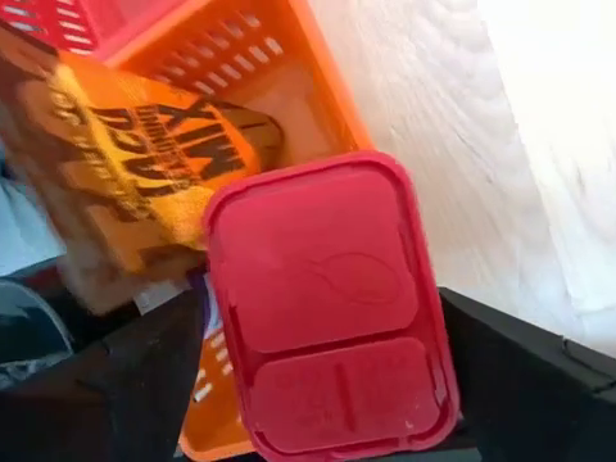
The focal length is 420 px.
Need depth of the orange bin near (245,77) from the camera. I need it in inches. Maybe 7.2 inches.
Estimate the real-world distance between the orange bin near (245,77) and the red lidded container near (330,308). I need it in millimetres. 138 millimetres
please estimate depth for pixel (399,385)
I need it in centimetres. The camera is 7.9 centimetres from pixel (399,385).
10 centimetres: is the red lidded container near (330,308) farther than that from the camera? no
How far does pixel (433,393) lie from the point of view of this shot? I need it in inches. It's about 3.1 inches away.
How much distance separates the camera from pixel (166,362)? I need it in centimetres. It's 7.7 centimetres away.
